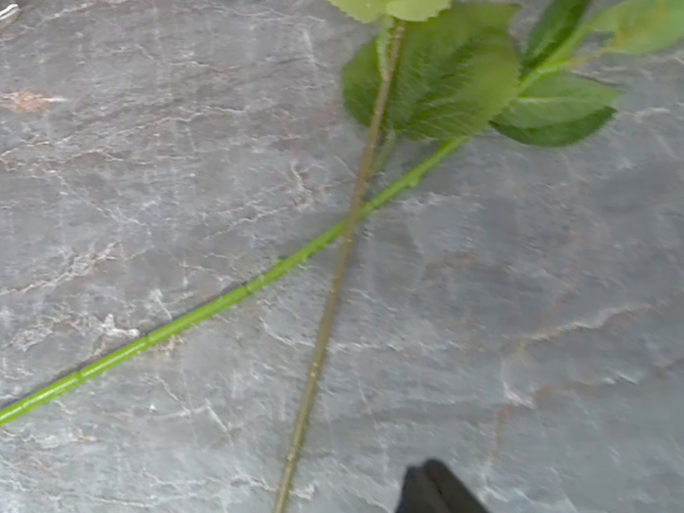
The real-world distance between pixel (21, 413) and pixel (371, 299) is approximately 166 millimeters.
In camera coordinates, pixel (544, 469) has a depth of 277 millimeters.
The camera is separated from pixel (65, 132) by 286 millimeters.
Seen from the camera, pixel (420, 460) lies at a depth of 274 millimeters.
The estimated distance from pixel (149, 446) to pixel (682, 5) is 294 millimeters.
By my estimate, pixel (682, 5) is 294 millimeters from the camera.
Pixel (149, 446) lies at roughly 267 millimeters from the camera.
The distance from the camera to pixel (21, 413) is 260 millimeters.
